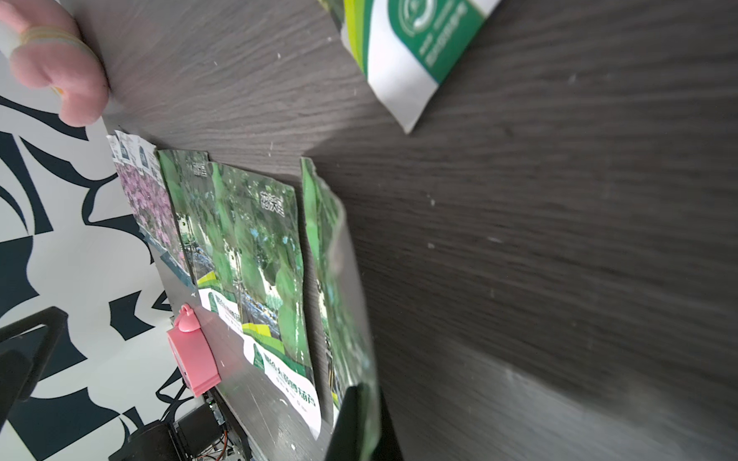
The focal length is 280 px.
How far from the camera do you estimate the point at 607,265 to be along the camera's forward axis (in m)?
0.063

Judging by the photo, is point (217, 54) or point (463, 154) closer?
point (463, 154)

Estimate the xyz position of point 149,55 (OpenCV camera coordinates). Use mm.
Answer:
(-178, -132, 229)

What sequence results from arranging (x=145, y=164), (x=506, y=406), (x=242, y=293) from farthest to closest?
(x=145, y=164) > (x=242, y=293) > (x=506, y=406)

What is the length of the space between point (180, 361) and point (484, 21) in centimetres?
53.9

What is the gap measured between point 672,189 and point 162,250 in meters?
0.532

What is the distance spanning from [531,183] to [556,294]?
0.027 metres

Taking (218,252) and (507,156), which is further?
(218,252)

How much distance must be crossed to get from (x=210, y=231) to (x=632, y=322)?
260 millimetres

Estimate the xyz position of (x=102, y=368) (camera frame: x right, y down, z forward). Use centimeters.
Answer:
(-57.8, 27.9, 59.5)

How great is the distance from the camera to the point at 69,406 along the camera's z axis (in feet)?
1.856

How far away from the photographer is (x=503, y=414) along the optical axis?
0.093 metres

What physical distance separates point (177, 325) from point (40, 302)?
1.013 ft

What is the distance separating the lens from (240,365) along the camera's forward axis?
34.2 cm

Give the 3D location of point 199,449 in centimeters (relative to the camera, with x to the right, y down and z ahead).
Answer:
(-27.6, 33.2, 44.2)

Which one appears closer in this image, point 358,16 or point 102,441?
point 358,16

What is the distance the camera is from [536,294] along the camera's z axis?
0.075 meters

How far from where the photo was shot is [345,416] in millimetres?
76

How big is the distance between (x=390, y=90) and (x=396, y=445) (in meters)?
0.090

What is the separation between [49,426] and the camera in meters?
0.549

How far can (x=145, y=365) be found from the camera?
0.652 m

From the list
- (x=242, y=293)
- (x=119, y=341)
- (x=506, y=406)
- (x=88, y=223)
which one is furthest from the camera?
(x=119, y=341)

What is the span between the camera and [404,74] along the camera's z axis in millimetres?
77
